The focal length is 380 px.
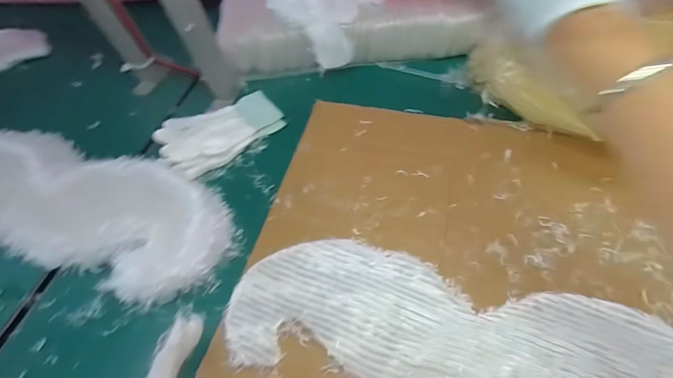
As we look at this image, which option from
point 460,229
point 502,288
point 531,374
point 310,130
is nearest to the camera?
point 531,374

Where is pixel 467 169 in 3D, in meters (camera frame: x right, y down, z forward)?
(0.165, -0.024, 0.462)

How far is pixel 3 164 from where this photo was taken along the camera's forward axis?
48.8 centimetres

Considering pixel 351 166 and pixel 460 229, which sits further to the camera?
pixel 351 166

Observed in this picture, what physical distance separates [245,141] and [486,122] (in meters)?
0.33

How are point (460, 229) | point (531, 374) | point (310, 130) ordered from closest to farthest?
point (531, 374) → point (460, 229) → point (310, 130)

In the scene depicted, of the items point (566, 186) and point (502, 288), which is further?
point (566, 186)

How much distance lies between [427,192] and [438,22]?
0.886ft

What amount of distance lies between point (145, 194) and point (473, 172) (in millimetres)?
390

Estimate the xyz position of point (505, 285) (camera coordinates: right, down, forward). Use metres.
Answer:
(0.172, 0.098, 0.376)

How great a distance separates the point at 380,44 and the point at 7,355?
0.57 metres

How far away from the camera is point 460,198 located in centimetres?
44.3

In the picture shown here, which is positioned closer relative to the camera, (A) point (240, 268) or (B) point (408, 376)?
(B) point (408, 376)

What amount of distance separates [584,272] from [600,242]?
0.141 ft

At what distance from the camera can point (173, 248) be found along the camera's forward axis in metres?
0.41

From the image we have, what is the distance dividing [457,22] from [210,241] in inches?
17.89

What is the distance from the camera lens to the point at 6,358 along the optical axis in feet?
1.36

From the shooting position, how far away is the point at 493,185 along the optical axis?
44.5cm

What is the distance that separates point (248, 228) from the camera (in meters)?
0.46

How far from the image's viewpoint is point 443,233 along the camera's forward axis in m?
0.42

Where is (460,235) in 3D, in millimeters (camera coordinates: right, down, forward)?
(140, 52, 419)

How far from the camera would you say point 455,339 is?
0.36m

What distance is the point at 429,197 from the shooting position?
45.0cm
